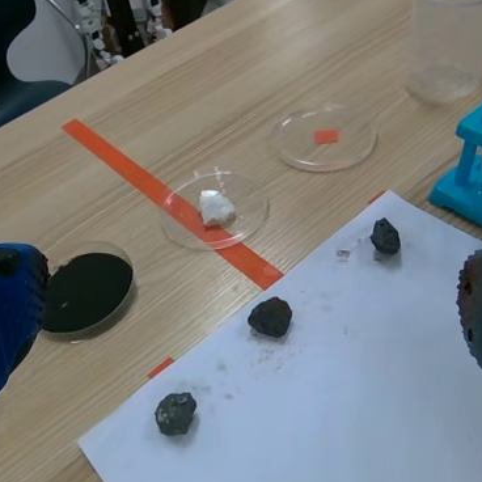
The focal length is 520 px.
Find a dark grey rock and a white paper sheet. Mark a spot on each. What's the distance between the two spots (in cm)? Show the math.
Dark grey rock: pixel (174, 410), depth ~ 30.3 cm
White paper sheet: pixel (355, 445), depth ~ 28.9 cm
Gap in the image plane ~ 10.4 cm
Depth gap = 30.3 - 28.9 = 1.4 cm
Total distance = sqrt(gap in the image plane**2 + depth gap**2) = sqrt(10.4**2 + 1.4**2) = 10.5 cm
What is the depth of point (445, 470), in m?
0.273
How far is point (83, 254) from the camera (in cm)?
42.4
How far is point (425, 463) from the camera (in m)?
0.277
